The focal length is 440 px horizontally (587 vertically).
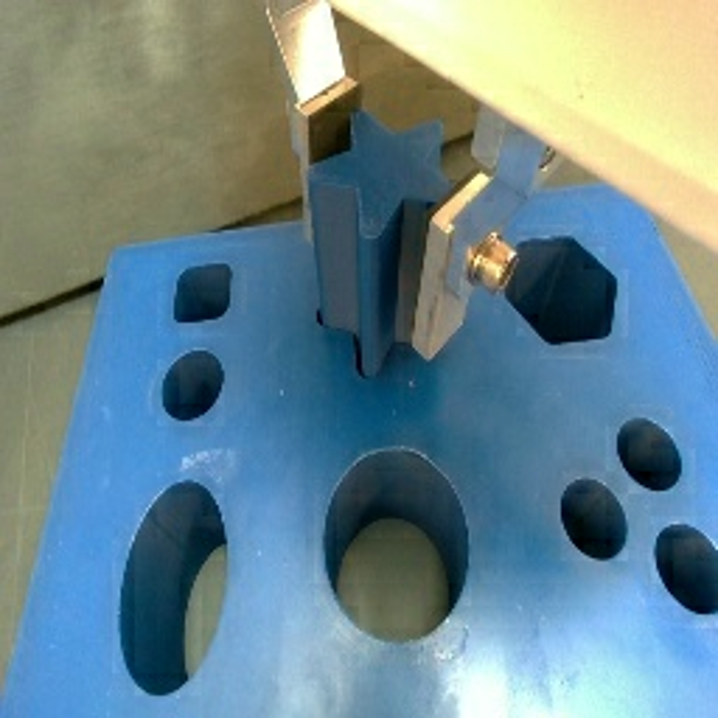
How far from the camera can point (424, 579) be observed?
167mm

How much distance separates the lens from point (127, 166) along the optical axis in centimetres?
23.9

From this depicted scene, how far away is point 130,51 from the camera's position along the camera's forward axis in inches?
9.04

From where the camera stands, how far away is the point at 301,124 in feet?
0.421

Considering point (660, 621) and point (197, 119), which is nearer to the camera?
point (660, 621)

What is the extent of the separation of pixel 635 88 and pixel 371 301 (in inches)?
2.88

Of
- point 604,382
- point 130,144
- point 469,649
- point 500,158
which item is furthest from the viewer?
point 130,144

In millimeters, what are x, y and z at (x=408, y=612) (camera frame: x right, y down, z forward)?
(21, 69, 161)

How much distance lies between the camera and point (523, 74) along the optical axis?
71 millimetres

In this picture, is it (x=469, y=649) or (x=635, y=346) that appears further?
(x=635, y=346)

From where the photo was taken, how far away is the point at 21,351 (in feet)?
0.766

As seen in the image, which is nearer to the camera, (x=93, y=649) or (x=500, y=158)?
(x=500, y=158)

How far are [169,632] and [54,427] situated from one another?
11.0 cm

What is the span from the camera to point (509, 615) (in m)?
0.120

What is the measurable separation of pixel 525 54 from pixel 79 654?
0.154m

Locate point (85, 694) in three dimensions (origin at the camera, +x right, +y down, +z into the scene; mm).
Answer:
(-72, 67, 118)

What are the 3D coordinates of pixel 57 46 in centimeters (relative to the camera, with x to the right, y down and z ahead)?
(-14.9, -12.1, 22.2)

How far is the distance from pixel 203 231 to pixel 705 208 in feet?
0.783

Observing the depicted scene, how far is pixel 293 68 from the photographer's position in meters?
0.123

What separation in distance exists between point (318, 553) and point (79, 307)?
196 mm

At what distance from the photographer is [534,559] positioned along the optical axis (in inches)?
4.95

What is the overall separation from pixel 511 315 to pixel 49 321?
0.241 meters

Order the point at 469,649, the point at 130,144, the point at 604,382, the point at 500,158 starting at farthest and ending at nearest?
1. the point at 130,144
2. the point at 604,382
3. the point at 469,649
4. the point at 500,158
